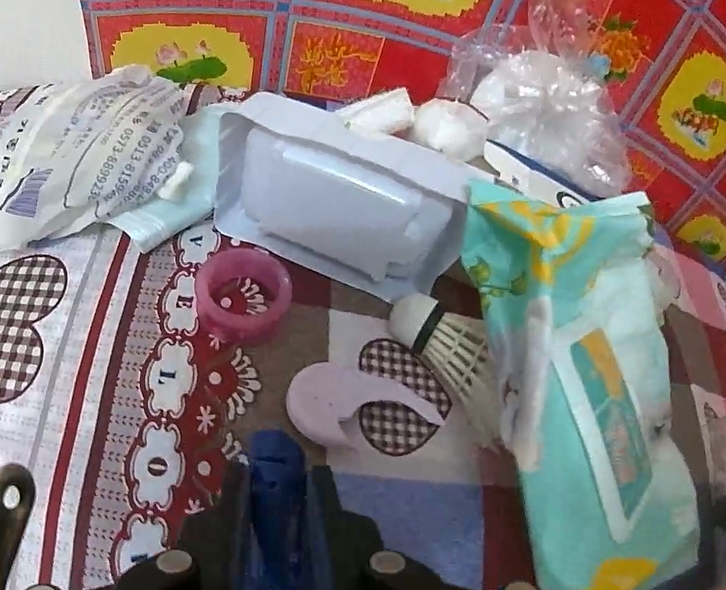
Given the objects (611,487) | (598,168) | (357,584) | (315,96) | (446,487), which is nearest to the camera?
(357,584)

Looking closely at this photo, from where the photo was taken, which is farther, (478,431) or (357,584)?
(478,431)

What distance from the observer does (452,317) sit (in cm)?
20.0

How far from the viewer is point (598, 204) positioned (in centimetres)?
17.5

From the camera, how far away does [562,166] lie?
29.8 cm

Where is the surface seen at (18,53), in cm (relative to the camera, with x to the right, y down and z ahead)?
(-26.1, -21.8, 23.9)

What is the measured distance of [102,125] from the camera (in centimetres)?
17.4

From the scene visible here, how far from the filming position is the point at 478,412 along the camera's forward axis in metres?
0.18

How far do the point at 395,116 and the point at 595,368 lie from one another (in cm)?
16.2

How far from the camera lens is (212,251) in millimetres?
213

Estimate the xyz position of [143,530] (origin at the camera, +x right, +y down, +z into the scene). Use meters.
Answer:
(-0.080, 0.087, 0.132)

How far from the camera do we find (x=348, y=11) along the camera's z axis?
26.3 cm

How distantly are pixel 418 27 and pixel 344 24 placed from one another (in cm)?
5.2

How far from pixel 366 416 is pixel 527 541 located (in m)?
0.10

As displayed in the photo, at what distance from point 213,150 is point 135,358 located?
0.12 metres

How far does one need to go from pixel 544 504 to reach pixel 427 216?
0.12 meters

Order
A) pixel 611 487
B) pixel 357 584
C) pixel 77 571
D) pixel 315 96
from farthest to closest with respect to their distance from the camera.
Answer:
pixel 315 96, pixel 611 487, pixel 77 571, pixel 357 584

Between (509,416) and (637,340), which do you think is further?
(637,340)

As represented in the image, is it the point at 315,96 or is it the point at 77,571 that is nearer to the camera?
the point at 77,571

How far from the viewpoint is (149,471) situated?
0.15 meters

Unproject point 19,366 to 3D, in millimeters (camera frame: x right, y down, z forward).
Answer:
(-151, 27, 150)

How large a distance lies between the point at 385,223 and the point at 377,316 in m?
0.05

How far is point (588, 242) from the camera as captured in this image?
16.2 cm
